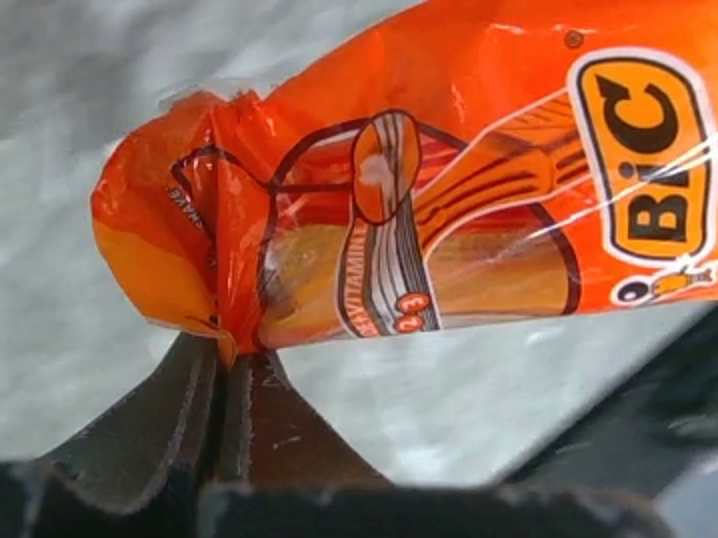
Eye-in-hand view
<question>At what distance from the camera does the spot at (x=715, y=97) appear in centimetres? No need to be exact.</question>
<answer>~11 centimeters</answer>
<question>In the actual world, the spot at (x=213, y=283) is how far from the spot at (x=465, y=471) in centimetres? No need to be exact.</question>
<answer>~30 centimeters</answer>
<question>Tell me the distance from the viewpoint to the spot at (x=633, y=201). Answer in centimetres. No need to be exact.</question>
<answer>~11 centimeters</answer>
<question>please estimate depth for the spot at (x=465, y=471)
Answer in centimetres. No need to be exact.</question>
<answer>~40 centimeters</answer>
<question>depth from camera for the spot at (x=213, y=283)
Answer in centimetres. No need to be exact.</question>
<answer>~12 centimeters</answer>
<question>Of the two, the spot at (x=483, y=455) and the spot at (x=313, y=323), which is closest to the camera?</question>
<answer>The spot at (x=313, y=323)</answer>
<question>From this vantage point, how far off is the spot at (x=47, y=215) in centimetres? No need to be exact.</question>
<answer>~20 centimeters</answer>
